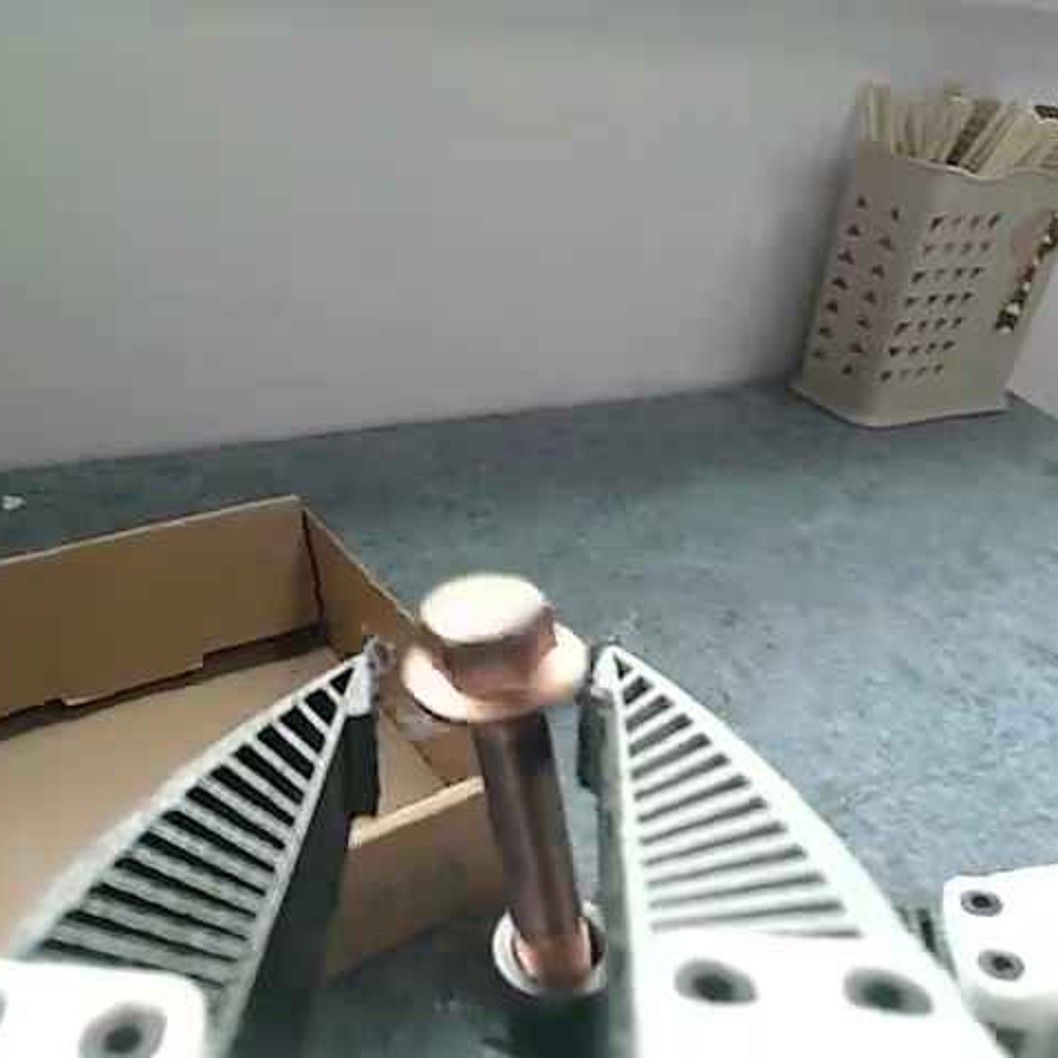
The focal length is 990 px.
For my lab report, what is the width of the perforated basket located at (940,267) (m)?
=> 0.143 meters.
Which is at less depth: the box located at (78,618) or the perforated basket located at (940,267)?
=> The box.
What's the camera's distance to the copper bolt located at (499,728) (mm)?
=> 108 millimeters.
